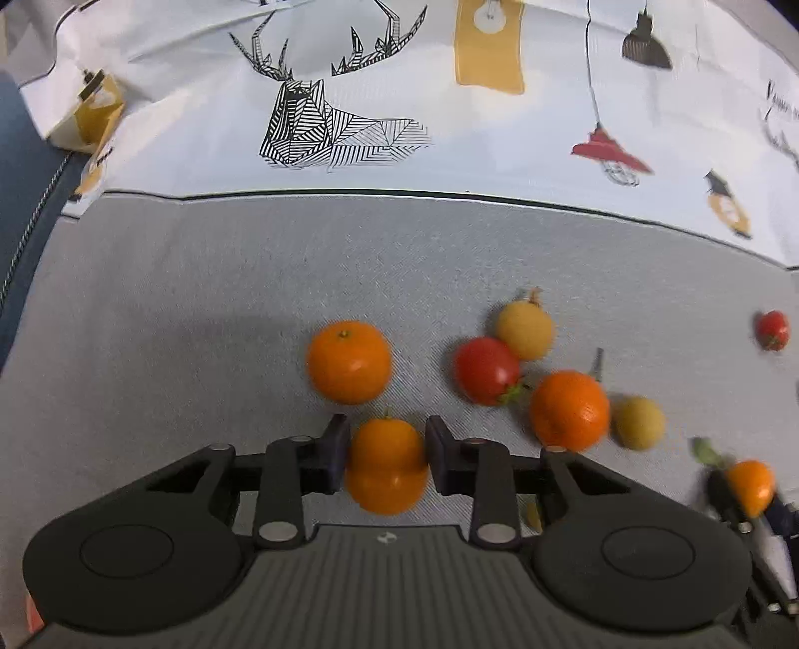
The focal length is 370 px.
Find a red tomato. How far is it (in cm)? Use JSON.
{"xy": [487, 366], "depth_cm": 16.7}
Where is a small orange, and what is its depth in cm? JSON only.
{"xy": [348, 359], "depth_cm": 16.2}
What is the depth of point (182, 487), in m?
0.08
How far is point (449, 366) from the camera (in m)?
0.18
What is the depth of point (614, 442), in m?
0.16
